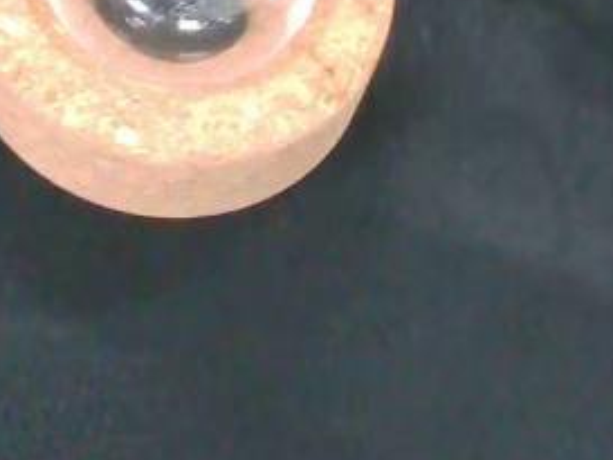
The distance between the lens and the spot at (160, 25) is 23.9 cm.
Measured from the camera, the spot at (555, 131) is 28.0 cm away.
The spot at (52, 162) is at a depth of 24.9 cm.
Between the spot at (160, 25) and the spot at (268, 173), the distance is 3.3 cm.
